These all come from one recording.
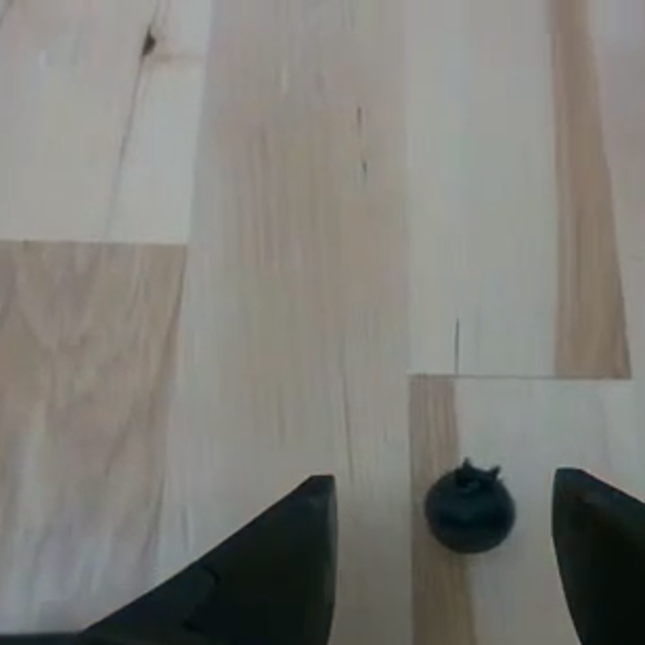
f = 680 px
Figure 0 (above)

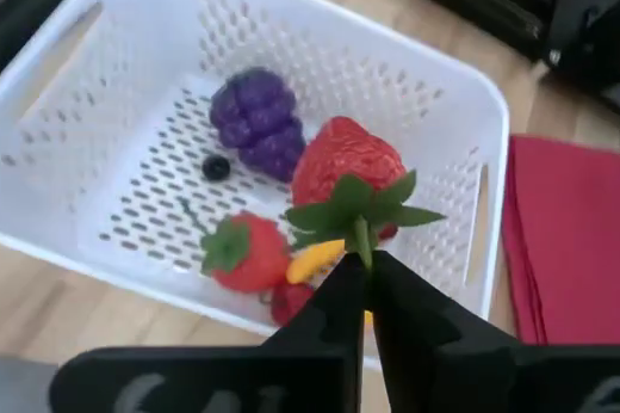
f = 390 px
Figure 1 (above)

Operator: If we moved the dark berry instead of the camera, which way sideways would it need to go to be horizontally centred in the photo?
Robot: right
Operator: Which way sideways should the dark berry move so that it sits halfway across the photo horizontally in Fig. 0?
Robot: left
